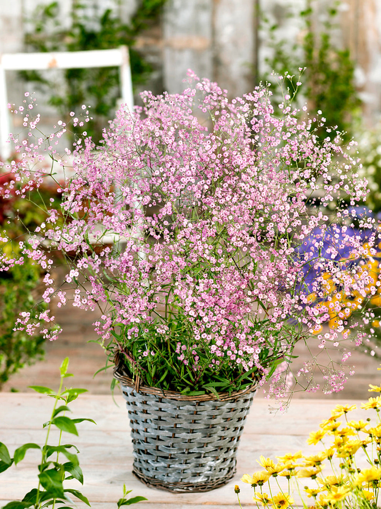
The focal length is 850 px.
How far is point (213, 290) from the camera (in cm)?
121.3
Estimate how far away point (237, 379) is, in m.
1.270
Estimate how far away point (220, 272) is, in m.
1.211
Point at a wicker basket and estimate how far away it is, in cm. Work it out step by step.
Location: (184, 435)
Opposite edges: (130, 421), (236, 450)
Apparent span = sqrt((236 - 130)^2 + (450 - 421)^2) = 110 px
Actual span: about 16.8 cm
Depth = focal length * actual span / apparent span = 850 * 16.8 / 110 = 129.8 cm
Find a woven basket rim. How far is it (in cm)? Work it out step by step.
Location: (173, 393)
Opposite edges: (114, 377), (254, 391)
Apparent span = sqrt((254 - 114)^2 + (391 - 377)^2) = 141 px
Actual span: about 21.2 cm
Depth = focal length * actual span / apparent span = 850 * 21.2 / 141 = 127.8 cm
